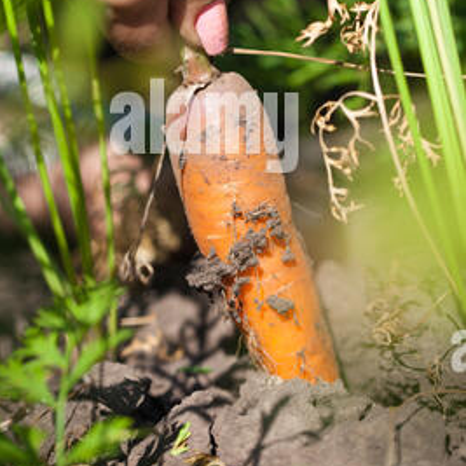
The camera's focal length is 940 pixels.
Not the length, the width: how wide is the dirt-covered carrot at column 246, row 222?
=> 1.3 in
